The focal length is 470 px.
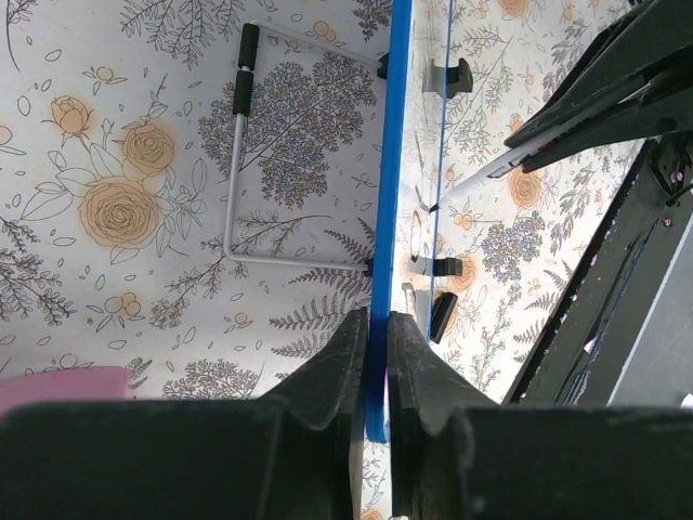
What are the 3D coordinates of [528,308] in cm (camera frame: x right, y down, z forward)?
(17.2, 4.6, 42.4)

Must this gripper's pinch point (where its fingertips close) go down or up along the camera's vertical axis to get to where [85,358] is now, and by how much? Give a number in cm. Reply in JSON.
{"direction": "down", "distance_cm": 3.4}

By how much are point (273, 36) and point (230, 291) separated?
16.7cm

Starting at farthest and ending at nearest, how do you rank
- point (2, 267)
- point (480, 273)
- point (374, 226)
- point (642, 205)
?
point (642, 205) > point (480, 273) > point (374, 226) > point (2, 267)

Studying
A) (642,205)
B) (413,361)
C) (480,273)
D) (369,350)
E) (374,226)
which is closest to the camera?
(413,361)

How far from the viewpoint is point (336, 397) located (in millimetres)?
78

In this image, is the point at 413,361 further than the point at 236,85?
No

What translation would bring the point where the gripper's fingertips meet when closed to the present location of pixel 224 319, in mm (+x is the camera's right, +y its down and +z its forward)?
(-88, 17, 152)

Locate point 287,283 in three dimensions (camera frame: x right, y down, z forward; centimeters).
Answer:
(-3.9, 1.6, 31.8)

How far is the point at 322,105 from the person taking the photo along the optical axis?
324 mm

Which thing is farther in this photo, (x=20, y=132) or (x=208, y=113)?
(x=208, y=113)

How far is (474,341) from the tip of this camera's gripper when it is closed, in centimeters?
27.1

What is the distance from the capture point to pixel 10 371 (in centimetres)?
25.5

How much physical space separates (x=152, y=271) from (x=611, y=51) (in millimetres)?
261

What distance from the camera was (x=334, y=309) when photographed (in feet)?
1.10

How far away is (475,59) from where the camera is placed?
38.4 cm

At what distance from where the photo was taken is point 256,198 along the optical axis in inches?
12.07

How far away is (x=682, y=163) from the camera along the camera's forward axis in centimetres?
51.8

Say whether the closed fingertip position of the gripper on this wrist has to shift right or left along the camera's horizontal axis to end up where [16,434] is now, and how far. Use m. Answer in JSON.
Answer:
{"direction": "left", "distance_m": 0.035}

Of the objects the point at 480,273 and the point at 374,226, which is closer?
the point at 374,226

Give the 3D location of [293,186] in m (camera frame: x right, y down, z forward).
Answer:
(-0.034, -0.049, 0.317)

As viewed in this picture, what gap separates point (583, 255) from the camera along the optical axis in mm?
457

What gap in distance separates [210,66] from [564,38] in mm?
339

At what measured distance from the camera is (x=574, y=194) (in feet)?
1.47

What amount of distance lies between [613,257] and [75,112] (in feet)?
1.61

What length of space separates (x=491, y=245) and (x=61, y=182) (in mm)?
312
